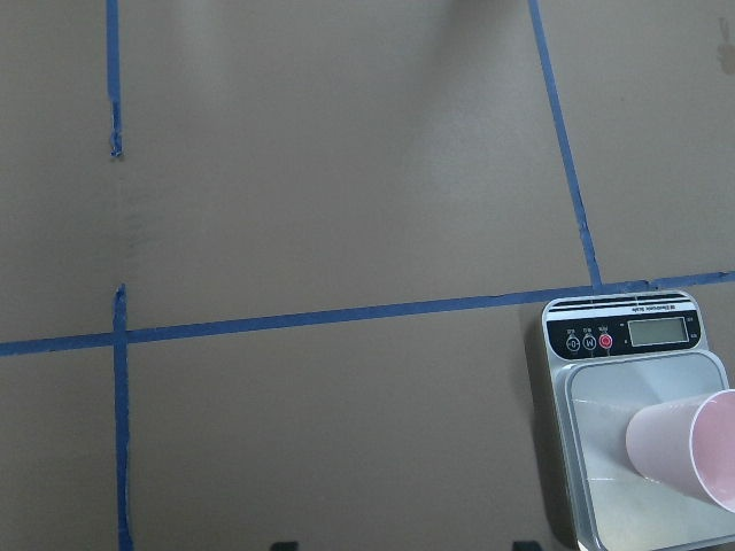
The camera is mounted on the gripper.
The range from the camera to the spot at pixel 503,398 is 439 mm.
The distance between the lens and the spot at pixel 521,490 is 424 mm.
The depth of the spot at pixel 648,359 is 434 mm.
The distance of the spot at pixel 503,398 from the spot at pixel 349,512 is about 152 mm.
